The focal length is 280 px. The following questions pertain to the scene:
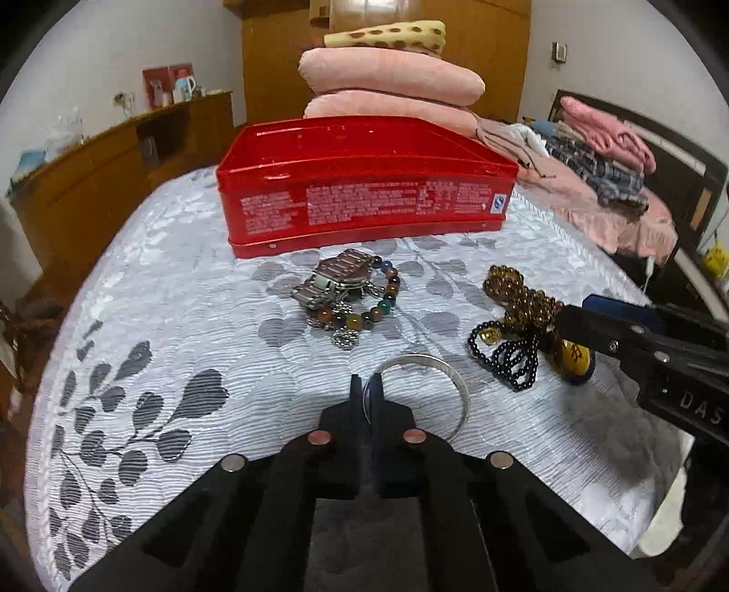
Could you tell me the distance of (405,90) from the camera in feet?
2.364

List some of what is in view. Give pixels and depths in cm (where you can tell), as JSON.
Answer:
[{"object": "black bead string", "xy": [506, 353]}, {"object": "silver bangle", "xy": [449, 380]}, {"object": "red tin box", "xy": [365, 191], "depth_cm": 17.9}, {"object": "coloured bead bracelet", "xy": [349, 289]}]

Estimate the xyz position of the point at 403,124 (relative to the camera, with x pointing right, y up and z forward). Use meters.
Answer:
(0.057, 0.269, 0.338)

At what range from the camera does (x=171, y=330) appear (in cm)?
14.0

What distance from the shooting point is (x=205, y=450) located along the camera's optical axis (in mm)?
97

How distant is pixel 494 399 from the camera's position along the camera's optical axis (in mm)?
122

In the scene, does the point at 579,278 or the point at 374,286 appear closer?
the point at 374,286

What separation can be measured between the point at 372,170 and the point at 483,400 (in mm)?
151

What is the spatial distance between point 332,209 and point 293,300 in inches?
2.71

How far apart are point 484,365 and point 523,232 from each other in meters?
0.179

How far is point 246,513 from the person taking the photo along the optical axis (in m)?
0.054

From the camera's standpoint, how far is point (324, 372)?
13.0 centimetres

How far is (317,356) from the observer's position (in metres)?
0.136

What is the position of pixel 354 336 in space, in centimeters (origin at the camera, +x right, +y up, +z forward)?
(-0.5, -1.3, 14.2)

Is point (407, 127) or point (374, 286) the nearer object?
point (374, 286)

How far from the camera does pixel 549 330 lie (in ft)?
0.452

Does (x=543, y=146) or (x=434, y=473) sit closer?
(x=434, y=473)

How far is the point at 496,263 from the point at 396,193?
0.094 m
